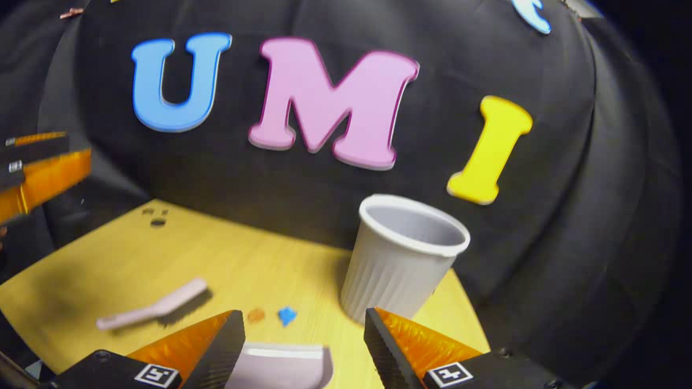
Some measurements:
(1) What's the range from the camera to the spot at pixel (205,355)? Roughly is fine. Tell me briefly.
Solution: 0.07 metres.
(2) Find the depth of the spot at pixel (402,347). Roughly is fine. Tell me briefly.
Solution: It's about 0.09 metres away.
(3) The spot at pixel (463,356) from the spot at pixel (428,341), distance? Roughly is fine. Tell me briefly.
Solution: approx 0.02 metres
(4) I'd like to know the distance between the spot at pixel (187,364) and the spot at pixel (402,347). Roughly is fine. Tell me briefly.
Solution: Roughly 0.09 metres in a straight line.
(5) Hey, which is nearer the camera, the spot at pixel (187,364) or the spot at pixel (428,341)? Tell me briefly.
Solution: The spot at pixel (187,364) is closer to the camera.
